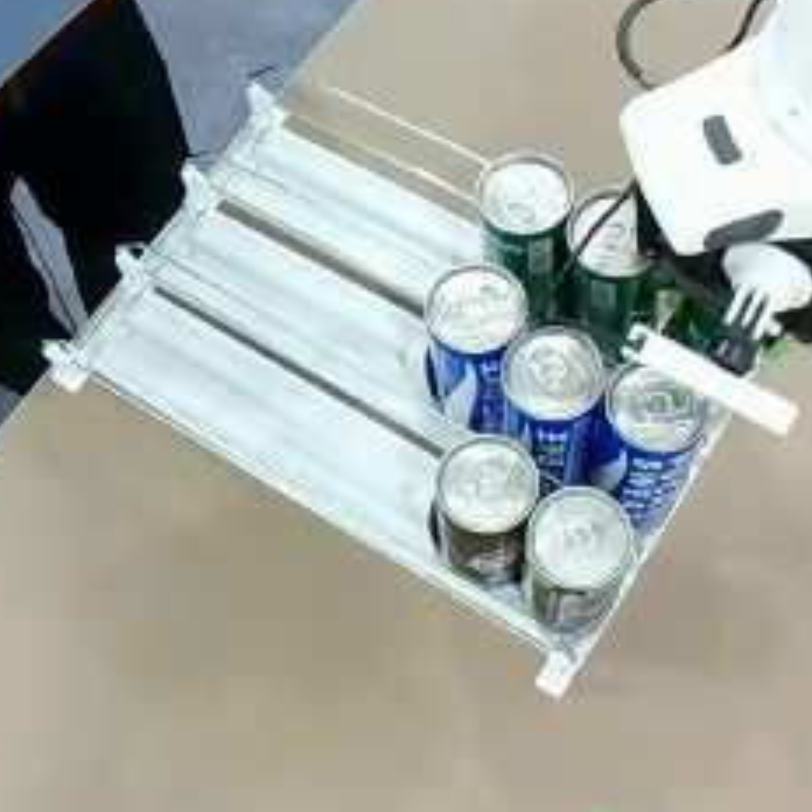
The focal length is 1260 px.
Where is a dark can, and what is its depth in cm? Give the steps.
Location: (488, 477)
Edge pixels: (434, 502), (531, 516)
Size in the image = sqrt((531 - 434)^2 + (516 - 502)^2) = 98 px
Real size: about 4.8 cm
Distance from the camera = focal length * real size / size in the image = 1260 * 4.8 / 98 = 61.7 cm
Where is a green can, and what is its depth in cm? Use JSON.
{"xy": [526, 190], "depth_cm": 64.1}
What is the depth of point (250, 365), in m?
0.791
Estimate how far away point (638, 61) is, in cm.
81.5
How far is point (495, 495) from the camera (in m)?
0.608
